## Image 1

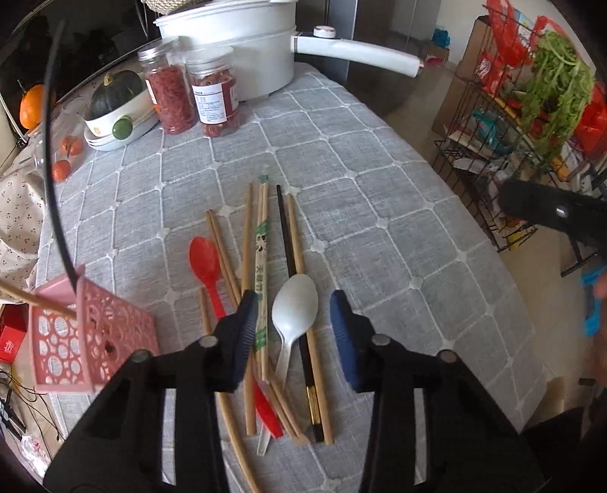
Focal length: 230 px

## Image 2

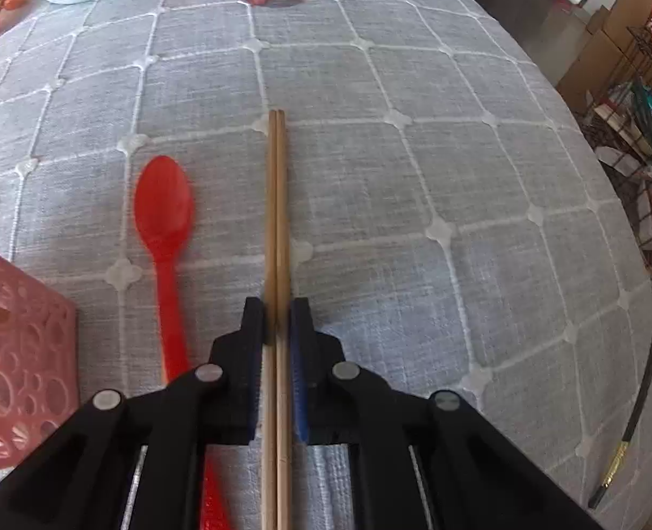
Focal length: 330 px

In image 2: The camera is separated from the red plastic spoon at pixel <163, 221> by 13 cm.
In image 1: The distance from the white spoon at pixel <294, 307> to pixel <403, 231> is 14 cm.
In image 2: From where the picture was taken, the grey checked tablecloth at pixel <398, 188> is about 16 cm away.
